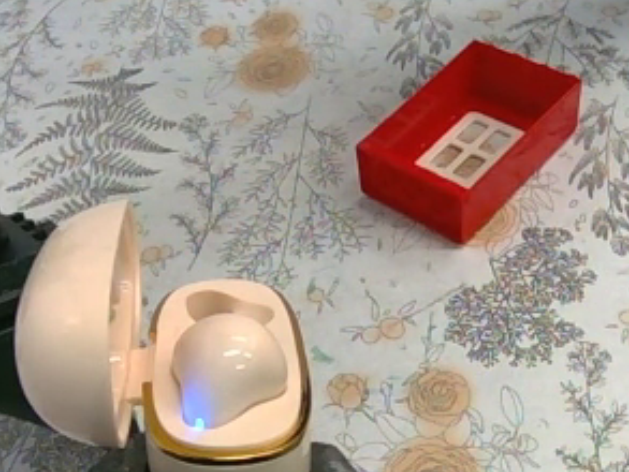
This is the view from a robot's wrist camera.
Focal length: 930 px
### Of the surface at 589,59 and the surface at 503,166, which has the smaller depth?
the surface at 503,166

### Please estimate how far the surface at 196,89 lies from the surface at 39,166.
10.5 cm

### Okay, how far behind the surface at 28,247 does the surface at 196,89 sit?
23.2 cm

### How far does the surface at 625,52 lie from the point of view of this shot?
53.2 cm

### What's the camera's distance to the surface at 39,166?
54.2 cm

### In the actual world, the surface at 80,86 is how far from the surface at 28,247?
27.4 cm

### What is the depth value of the surface at 80,86?
58.8 cm

